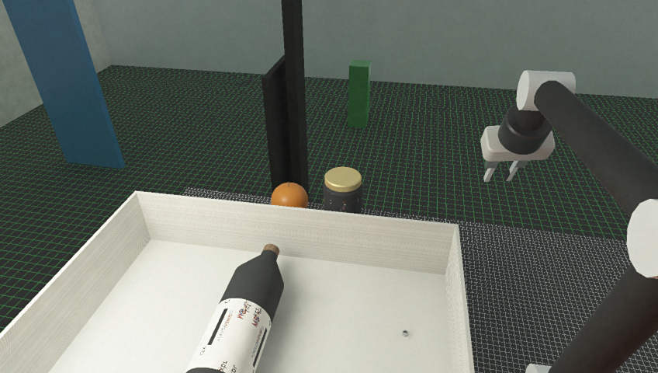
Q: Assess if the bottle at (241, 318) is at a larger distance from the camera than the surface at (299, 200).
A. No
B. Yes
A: A. No
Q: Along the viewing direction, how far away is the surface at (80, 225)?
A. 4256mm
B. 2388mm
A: B. 2388mm
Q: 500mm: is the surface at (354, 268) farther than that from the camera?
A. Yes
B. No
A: A. Yes
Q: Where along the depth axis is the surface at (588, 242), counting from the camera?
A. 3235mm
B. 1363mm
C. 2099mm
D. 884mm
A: D. 884mm
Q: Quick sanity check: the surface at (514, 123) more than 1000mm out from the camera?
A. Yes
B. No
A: B. No
